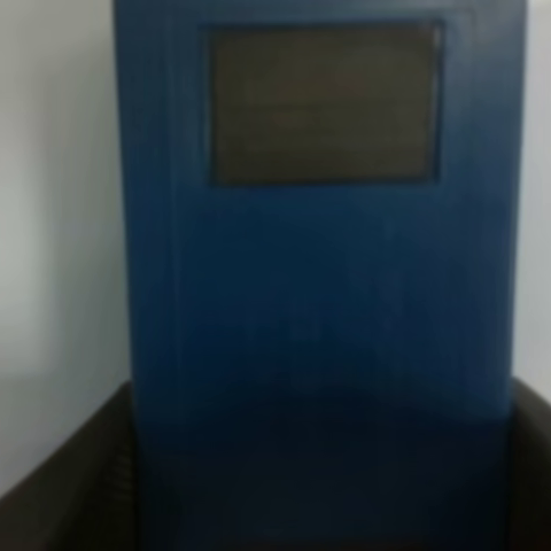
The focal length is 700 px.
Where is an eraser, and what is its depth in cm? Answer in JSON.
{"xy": [321, 286], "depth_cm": 9.5}
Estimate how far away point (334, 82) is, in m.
0.09
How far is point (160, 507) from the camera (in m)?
0.10
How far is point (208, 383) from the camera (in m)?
0.10
